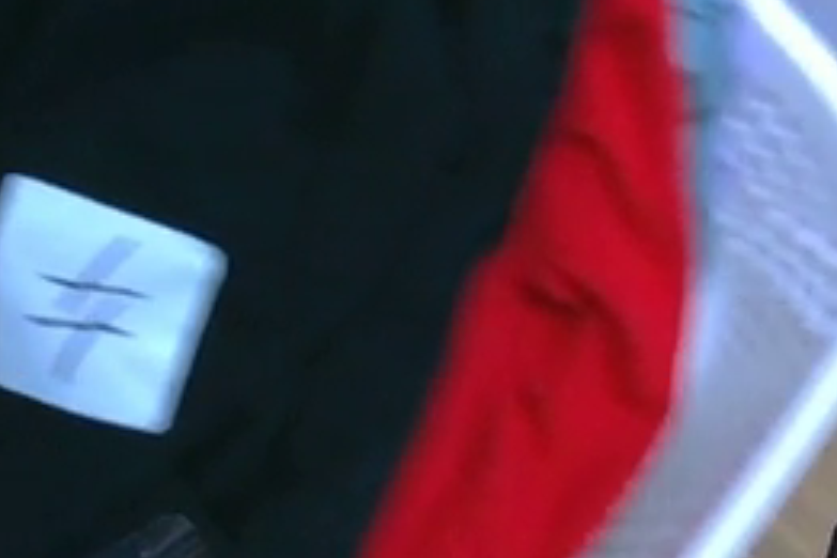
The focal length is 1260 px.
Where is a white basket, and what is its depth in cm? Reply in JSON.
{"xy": [806, 235], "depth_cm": 38.5}
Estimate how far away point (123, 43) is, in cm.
27.4
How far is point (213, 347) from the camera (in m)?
0.285
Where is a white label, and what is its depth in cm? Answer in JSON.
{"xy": [94, 296], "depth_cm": 28.0}
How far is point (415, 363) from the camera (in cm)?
30.3
